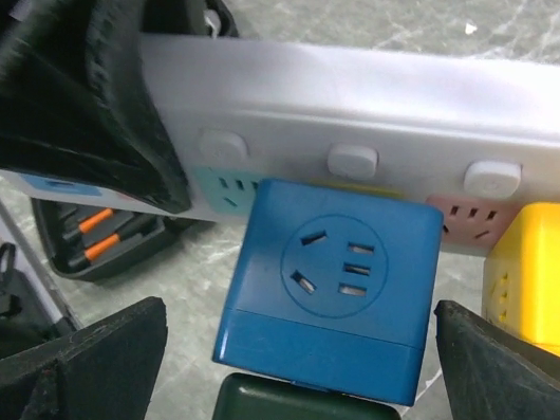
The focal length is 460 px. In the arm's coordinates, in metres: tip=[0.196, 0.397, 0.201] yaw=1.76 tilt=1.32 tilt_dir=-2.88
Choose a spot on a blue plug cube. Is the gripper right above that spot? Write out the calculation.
Blue plug cube: at (325, 316)
Spot straight below the gripper: (299, 309)
Error right in the image ≈ 0.013 m
Error up in the image ≈ -0.008 m
Image right, in the arm's axes = (cos(yaw), sin(yaw)) = (cos(1.76), sin(1.76)) = (-0.188, 0.982)
Image up, in the arm's axes = (-sin(yaw), cos(yaw)) = (-0.982, -0.188)
Move = error right · image right + error up · image up = 0.013 · (-0.188, 0.982) + (-0.008) · (-0.982, -0.188) = (0.005, 0.014) m
Target = tip + move = (0.196, 0.397) + (0.005, 0.014) = (0.201, 0.411) m
Distance to move = √(0.005² + 0.014²) = 0.015 m
Lined up (within 0.02 m)? 0.015 < 0.02, so yes
